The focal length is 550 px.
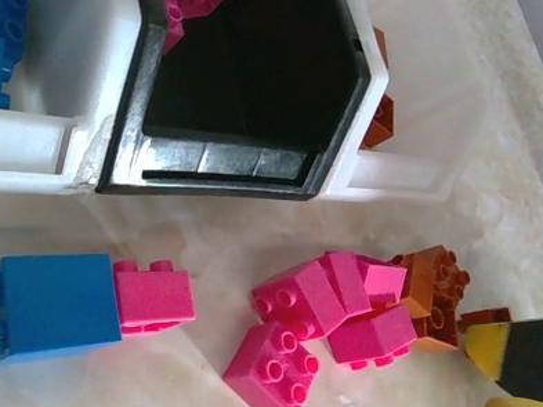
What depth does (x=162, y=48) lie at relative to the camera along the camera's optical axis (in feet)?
0.608

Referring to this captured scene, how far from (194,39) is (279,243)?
123 mm

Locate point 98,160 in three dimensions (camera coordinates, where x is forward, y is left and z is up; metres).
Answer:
(0.190, 0.062, 0.015)

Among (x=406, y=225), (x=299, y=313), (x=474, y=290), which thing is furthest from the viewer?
(x=474, y=290)

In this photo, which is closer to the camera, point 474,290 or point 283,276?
point 283,276

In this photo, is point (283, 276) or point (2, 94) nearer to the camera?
point (2, 94)

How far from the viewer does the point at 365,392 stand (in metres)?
0.297

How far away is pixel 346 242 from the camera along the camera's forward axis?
333 millimetres

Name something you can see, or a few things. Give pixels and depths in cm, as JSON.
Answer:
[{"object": "pink lego", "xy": [152, 295], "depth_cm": 19.5}, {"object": "blue lego", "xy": [51, 304], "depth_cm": 16.8}]

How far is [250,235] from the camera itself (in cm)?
28.2

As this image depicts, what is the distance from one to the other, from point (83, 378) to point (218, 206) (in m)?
0.111

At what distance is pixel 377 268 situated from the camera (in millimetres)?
283

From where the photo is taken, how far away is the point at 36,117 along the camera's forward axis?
0.174 m

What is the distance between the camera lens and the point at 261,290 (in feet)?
0.863

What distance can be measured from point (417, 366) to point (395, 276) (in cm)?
7.6

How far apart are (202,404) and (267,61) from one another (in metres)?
0.177

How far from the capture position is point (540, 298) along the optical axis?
1.556 feet

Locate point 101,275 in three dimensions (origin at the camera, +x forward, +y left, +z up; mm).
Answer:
(184, 59, -25)
